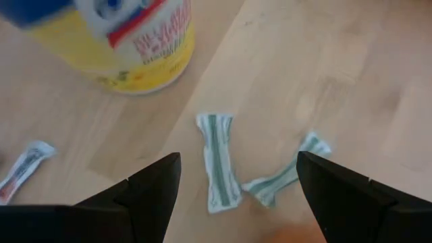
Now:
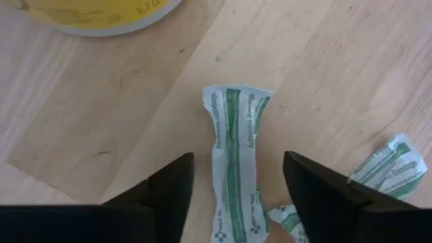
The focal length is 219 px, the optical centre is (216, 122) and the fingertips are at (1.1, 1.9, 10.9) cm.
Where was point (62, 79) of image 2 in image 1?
[119, 118]
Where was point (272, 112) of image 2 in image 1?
[236, 124]
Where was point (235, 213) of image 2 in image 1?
[221, 188]
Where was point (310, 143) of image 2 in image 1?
[261, 140]
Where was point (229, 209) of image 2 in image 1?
[217, 185]
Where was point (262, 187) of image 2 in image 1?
[235, 169]
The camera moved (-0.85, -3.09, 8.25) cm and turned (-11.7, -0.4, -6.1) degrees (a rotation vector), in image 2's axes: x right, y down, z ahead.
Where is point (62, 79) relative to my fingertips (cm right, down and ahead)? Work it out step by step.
In image 1: (119, 118)
Lens distortion: small
With the camera's turn undone = (119, 118) rotated by (11.7, 0.4, 6.1) degrees = (121, 62)
Parallax in x = 121 - 62 = 59 px
Pixels from centre = 121 - 216 = -95 px
Depth = (focal length * move right - pixels from centre * move ahead) / parallax = (219 * (-0.85) - (-95) * 8.25) / 59 = (-186.15 - (-783.75)) / 59 = 597.6 / 59 = 10.1 cm
Right of the camera = (x - centre x) * depth / focal length = (62 - 216) * 10.1 / 219 = -7.1 cm
Down from the camera = (y - centre y) * depth / focal length = (79 - 122) * 10.1 / 219 = -2.0 cm
Offset = (right, down, depth) - fingertips = (-7.1, -2.0, 10.1) - (1.1, 1.9, 10.9) = (-8.2, -3.9, -0.8) cm
Would closing now pinch that exact spot? no
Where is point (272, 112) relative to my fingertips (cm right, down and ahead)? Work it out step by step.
In image 1: (236, 124)
Lens distortion: small
With the camera's turn undone = (236, 124) rotated by (11.7, 0.4, 6.1) degrees = (240, 81)
Parallax in x = 240 - 272 = -32 px
Pixels from centre = 240 - 216 = 24 px
Depth = (focal length * move right - pixels from centre * move ahead) / parallax = (219 * (-0.85) - 24 * 8.25) / (-32) = (-186.15 - 198) / (-32) = -384.15 / (-32) = 12.0 cm
Right of the camera = (x - centre x) * depth / focal length = (272 - 216) * 12.0 / 219 = 3.1 cm
Down from the camera = (y - centre y) * depth / focal length = (112 - 122) * 12.0 / 219 = -0.5 cm
Offset = (right, down, depth) - fingertips = (3.1, -0.5, 12.0) - (1.1, 1.9, 10.9) = (2.0, -2.4, 1.1) cm
Would closing now pinch that exact spot? no
